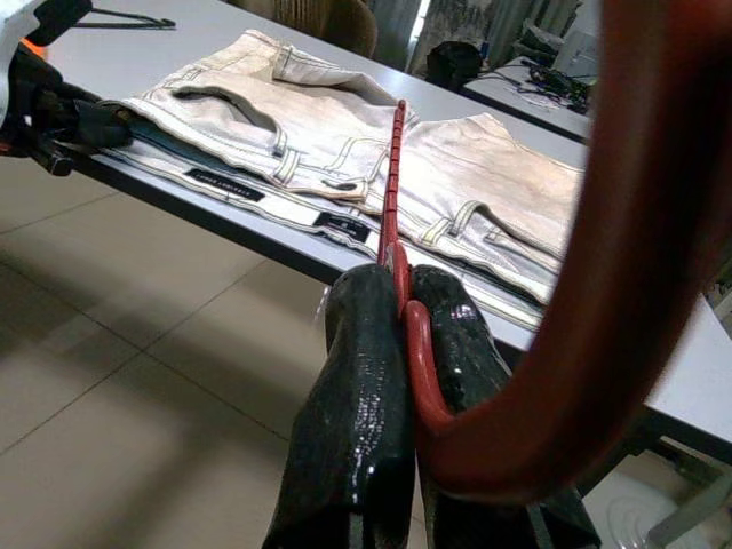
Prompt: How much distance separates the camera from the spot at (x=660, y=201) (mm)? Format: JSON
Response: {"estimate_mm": 37}

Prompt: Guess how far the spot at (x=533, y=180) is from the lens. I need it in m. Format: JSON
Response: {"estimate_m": 0.562}

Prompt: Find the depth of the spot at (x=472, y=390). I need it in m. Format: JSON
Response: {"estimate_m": 0.062}

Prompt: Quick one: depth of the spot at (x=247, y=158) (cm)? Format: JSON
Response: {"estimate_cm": 36.4}

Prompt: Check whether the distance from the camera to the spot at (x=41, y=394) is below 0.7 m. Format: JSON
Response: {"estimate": false}

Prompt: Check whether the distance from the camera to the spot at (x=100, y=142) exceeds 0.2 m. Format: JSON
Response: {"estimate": true}

